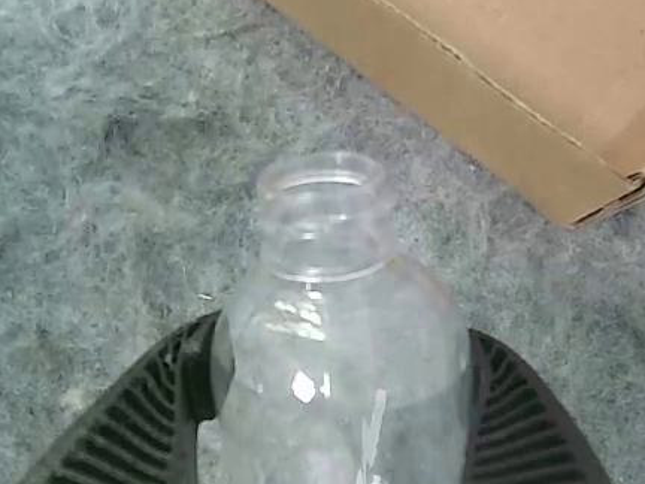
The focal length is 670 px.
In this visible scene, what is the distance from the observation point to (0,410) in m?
0.203

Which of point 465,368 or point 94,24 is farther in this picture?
point 94,24

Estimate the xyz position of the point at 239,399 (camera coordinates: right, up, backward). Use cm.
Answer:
(-1.5, -2.8, -11.9)

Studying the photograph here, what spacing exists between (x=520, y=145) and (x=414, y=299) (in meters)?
0.071

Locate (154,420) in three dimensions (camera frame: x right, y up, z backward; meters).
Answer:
(-0.025, -0.027, -0.103)

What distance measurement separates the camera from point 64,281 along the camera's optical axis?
20.7 cm

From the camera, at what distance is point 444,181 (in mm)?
207

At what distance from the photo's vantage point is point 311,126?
0.211 metres

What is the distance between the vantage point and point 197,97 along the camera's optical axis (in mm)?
213

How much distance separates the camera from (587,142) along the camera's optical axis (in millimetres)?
205

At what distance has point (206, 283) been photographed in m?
0.206

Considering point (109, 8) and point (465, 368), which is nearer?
point (465, 368)

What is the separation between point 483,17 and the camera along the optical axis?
0.212 m

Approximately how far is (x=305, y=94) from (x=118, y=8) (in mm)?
67

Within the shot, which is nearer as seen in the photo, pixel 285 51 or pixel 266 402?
pixel 266 402

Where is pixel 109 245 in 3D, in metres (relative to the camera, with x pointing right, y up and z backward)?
(-0.065, -0.001, -0.208)

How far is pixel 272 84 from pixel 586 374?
0.426 ft

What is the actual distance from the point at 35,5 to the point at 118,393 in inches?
6.42

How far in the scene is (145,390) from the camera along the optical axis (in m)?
0.109

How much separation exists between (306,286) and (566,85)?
0.128m
